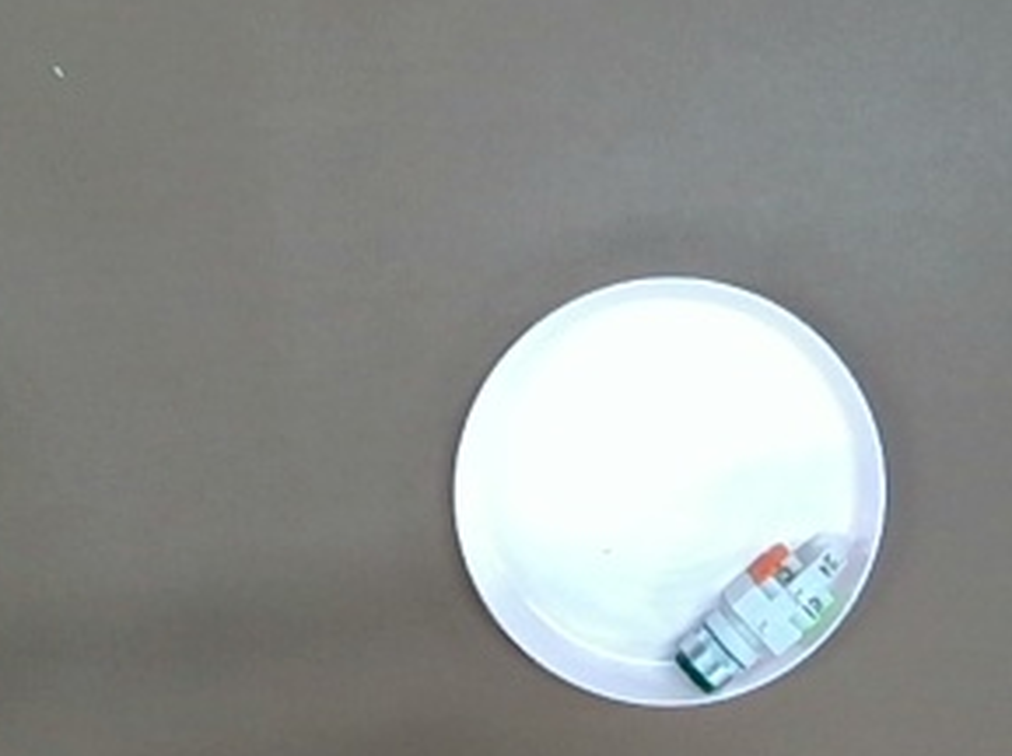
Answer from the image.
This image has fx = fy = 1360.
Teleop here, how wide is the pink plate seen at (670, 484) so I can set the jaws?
18.7cm
